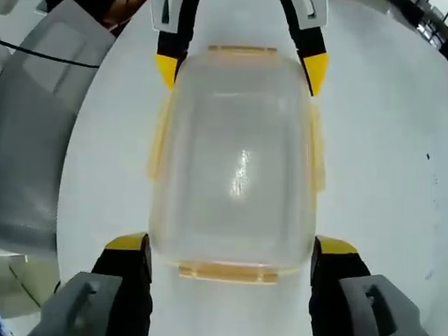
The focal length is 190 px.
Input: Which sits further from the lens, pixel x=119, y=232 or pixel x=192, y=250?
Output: pixel x=119, y=232
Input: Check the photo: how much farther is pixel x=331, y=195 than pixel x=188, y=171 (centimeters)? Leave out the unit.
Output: 4.6
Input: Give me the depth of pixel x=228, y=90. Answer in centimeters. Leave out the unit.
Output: 13.6
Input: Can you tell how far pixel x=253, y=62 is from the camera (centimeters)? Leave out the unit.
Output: 13.8
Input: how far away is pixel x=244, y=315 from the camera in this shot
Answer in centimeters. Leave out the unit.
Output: 15.2
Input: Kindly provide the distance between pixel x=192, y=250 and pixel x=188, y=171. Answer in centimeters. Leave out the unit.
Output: 5.4
